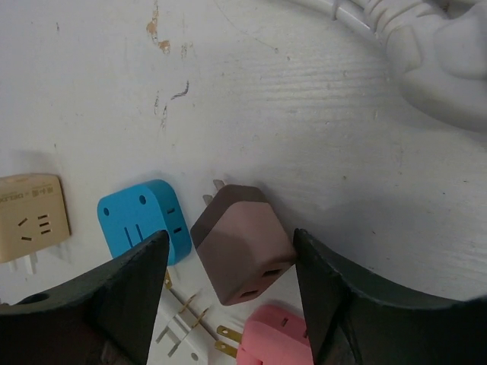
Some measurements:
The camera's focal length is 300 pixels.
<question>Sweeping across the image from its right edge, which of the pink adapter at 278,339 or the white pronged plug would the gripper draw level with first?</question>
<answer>the pink adapter</answer>
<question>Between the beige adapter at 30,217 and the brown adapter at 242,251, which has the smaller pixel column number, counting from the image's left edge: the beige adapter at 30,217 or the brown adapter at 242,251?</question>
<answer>the beige adapter</answer>
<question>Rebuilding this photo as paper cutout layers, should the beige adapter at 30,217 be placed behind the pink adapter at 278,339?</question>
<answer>yes</answer>
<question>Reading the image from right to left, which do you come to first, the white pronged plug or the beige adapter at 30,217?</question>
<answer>the white pronged plug</answer>
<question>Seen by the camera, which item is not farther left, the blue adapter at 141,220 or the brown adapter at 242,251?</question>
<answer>the brown adapter</answer>
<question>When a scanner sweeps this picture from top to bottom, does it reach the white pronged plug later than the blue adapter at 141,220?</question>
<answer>yes</answer>
